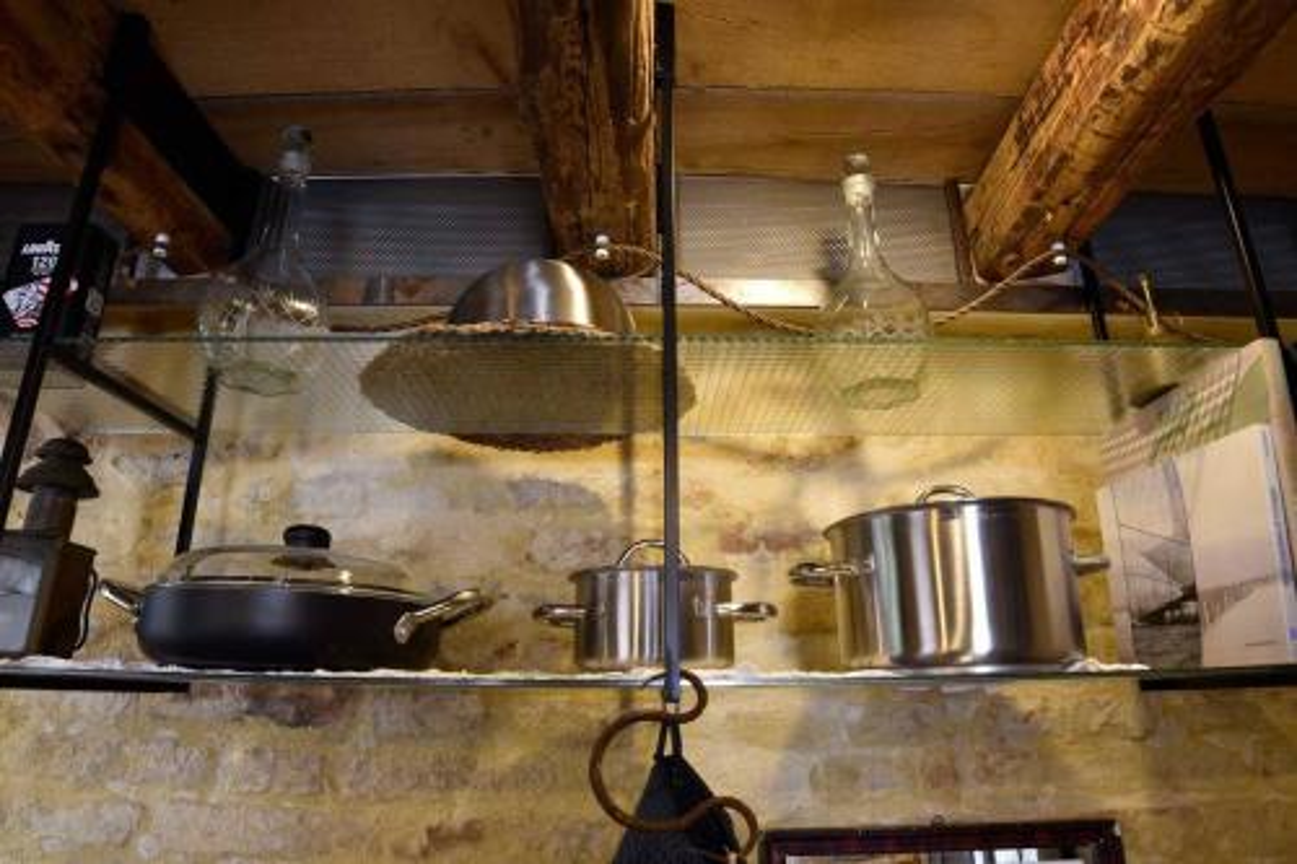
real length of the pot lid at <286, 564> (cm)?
My estimate is 25.9 centimetres.
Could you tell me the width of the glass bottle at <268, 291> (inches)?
About 6.0 inches.
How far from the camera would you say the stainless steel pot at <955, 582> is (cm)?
Around 110.3 centimetres.
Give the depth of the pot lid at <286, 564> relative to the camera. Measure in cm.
I'd say 117.5 centimetres.
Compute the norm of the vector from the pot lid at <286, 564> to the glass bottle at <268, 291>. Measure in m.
Best guess: 0.400 metres.
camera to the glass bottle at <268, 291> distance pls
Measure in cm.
137.9 centimetres or so.
